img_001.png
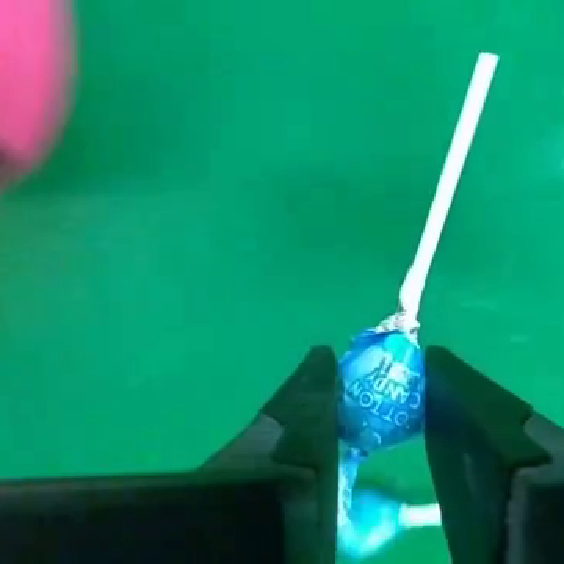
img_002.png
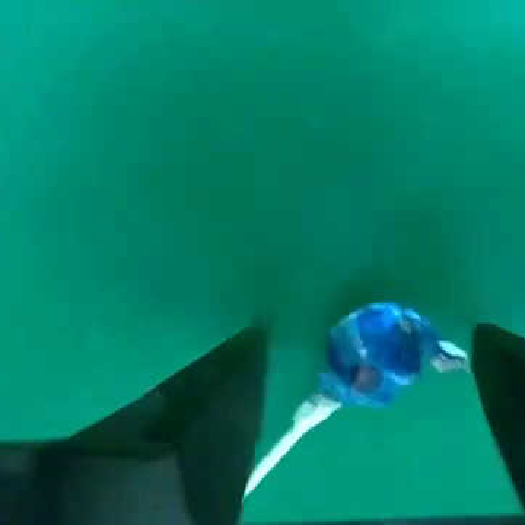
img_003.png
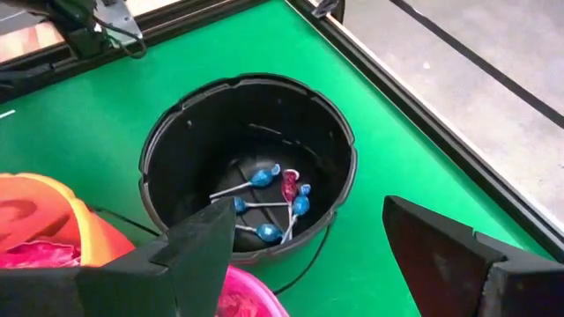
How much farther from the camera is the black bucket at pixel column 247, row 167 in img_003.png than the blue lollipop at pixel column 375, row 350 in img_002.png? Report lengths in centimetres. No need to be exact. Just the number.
27
